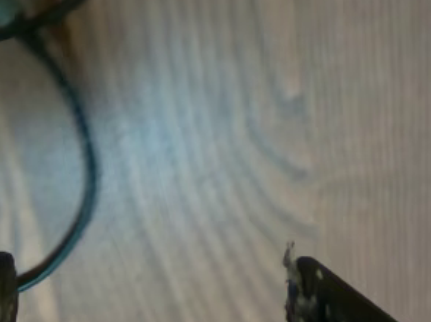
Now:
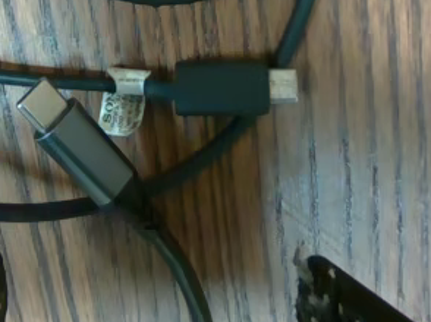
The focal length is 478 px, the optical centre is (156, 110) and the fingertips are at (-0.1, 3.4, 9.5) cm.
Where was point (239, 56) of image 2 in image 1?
out of view
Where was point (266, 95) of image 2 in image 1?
out of view
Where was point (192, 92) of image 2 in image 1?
out of view
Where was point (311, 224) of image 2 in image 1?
[146, 52]
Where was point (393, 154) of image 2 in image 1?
[194, 0]
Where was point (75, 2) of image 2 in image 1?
out of view
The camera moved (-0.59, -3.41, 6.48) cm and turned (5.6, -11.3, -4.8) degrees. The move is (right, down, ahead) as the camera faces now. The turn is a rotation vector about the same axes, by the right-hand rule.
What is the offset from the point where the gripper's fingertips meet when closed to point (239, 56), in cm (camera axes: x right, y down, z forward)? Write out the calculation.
Match in image 1: out of view, so can't triangulate
Depth ≈ 11.4 cm
Right of the camera = (x - centre x) × depth / focal length = (239 - 156) × 11.4 / 478 = 2.0 cm
Down from the camera = (y - centre y) × depth / focal length = (56 - 110) × 11.4 / 478 = -1.3 cm
Offset = (right, down, depth) - fingertips = (2.0, -1.3, 11.4) - (-0.1, 3.4, 9.5) = (2.1, -4.7, 1.9) cm
Between the fingers? no
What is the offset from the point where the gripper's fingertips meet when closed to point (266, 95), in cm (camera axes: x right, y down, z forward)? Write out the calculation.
Match in image 1: out of view, so can't triangulate
Depth ≈ 10.8 cm
Right of the camera = (x - centre x) × depth / focal length = (266 - 156) × 10.8 / 478 = 2.5 cm
Down from the camera = (y - centre y) × depth / focal length = (95 - 110) × 10.8 / 478 = -0.3 cm
Offset = (right, down, depth) - fingertips = (2.5, -0.3, 10.8) - (-0.1, 3.4, 9.5) = (2.6, -3.7, 1.3) cm
Between the fingers? no
